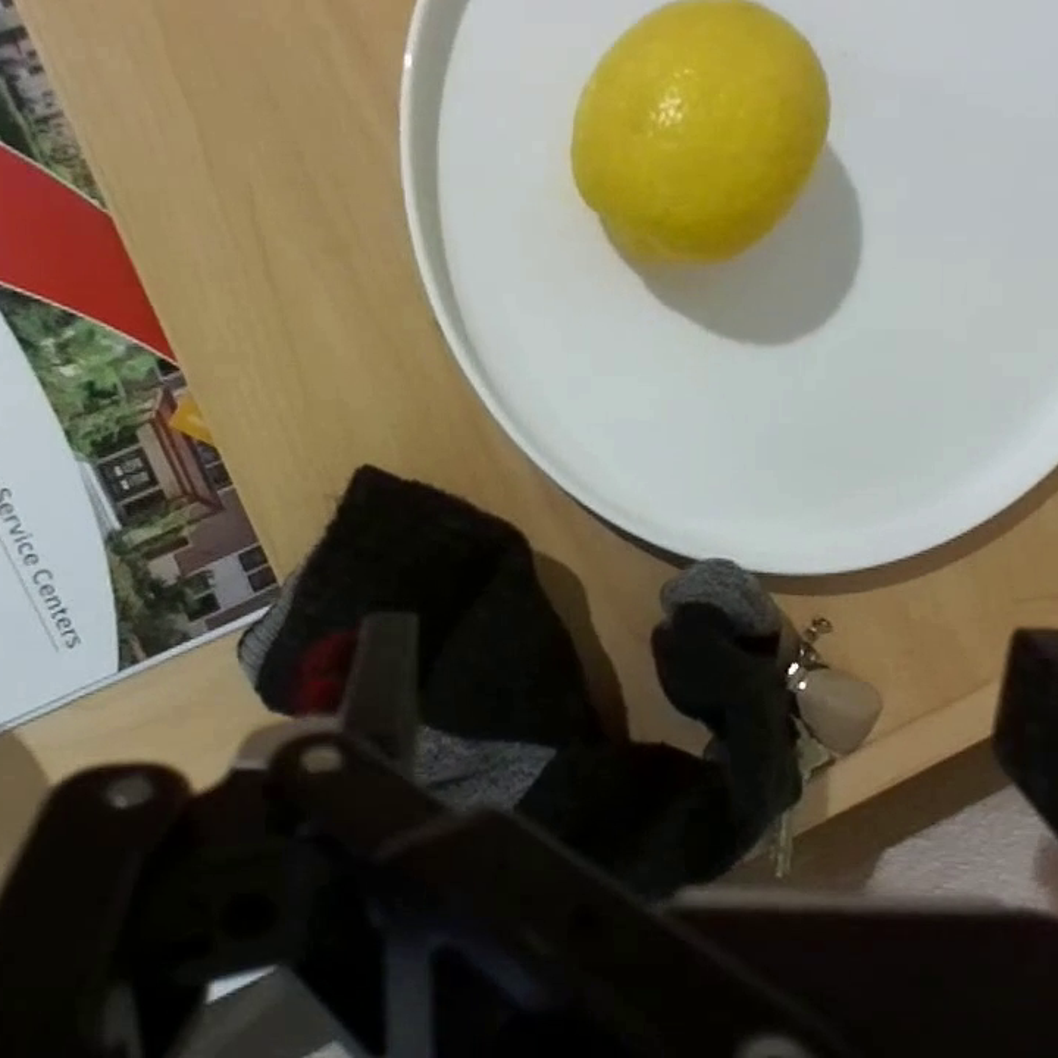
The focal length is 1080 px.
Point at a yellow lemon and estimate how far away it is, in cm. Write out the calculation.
Position in the image: (701, 131)
Opposite edges: (572, 132), (826, 132)
Span in the image = 826 - 572 = 254 px
Actual span ≈ 6.7 cm
Distance = focal length * actual span / span in the image = 1080 * 6.7 / 254 = 28.5 cm
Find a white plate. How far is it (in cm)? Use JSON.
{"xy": [992, 324], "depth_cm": 36.7}
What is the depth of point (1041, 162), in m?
0.361
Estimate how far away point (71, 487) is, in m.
0.346
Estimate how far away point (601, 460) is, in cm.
34.3
